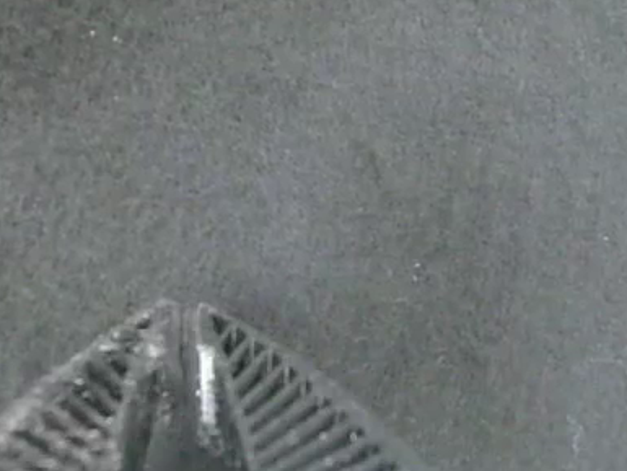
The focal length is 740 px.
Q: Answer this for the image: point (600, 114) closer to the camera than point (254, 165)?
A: No.
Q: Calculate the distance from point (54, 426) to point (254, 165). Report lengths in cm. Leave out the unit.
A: 8.6
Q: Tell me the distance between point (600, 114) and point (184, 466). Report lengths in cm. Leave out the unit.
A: 15.0
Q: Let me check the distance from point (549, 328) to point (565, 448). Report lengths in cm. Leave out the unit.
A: 3.0
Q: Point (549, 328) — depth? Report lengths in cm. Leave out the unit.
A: 19.7
